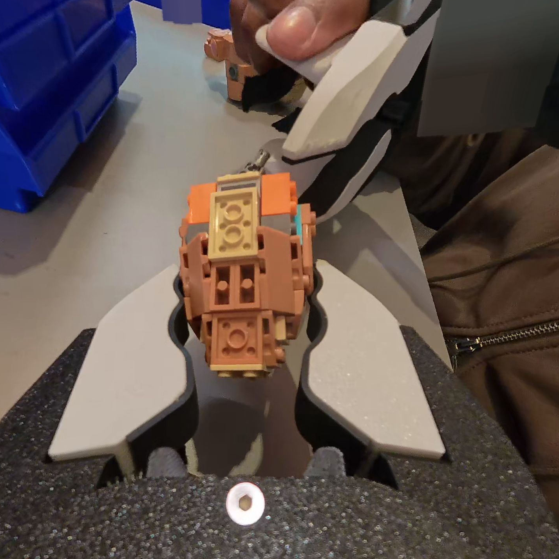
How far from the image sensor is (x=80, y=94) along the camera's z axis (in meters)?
0.201

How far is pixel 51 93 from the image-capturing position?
185 mm

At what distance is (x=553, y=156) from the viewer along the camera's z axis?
29.1 cm

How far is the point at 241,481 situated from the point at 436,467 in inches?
1.43

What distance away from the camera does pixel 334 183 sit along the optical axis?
0.159 m

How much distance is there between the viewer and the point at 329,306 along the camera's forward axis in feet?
0.331

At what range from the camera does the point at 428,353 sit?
0.086 metres

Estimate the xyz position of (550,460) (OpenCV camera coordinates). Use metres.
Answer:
(0.151, 0.102, 0.192)

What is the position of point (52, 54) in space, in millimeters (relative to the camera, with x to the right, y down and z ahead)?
(-121, -119, 158)

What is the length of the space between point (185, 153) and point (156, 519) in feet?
0.950

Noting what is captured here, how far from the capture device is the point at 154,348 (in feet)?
0.263

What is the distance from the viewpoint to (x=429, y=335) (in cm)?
24.7

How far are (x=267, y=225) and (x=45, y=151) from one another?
157 millimetres

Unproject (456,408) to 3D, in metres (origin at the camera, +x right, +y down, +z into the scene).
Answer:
(0.037, 0.028, 0.072)

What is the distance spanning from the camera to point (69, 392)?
0.067m
